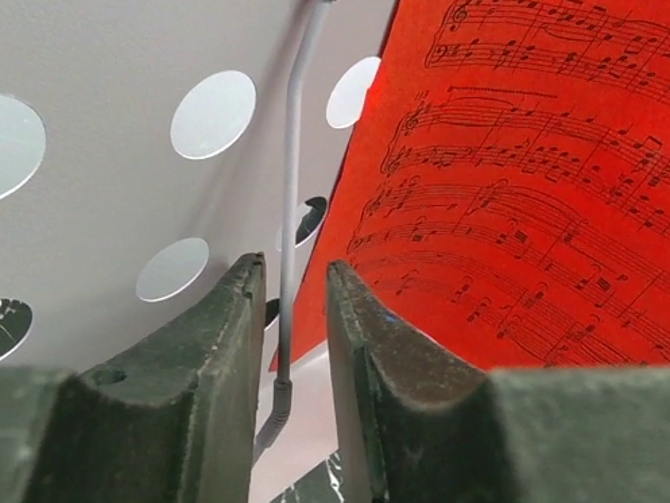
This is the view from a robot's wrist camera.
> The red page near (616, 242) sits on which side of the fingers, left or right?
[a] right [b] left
a
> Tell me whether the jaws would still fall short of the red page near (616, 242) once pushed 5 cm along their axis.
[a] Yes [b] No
b
